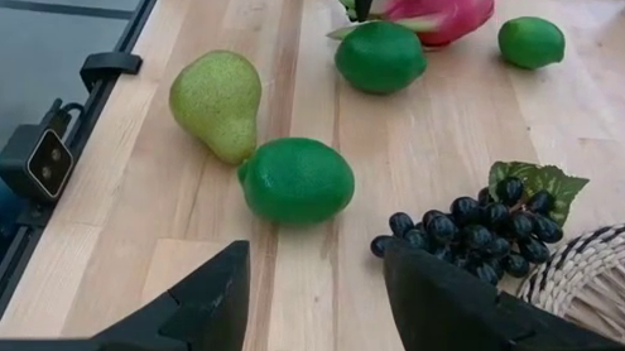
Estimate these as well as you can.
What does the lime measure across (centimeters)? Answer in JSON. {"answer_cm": 8}
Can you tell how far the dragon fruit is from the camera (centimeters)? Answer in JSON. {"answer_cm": 41}
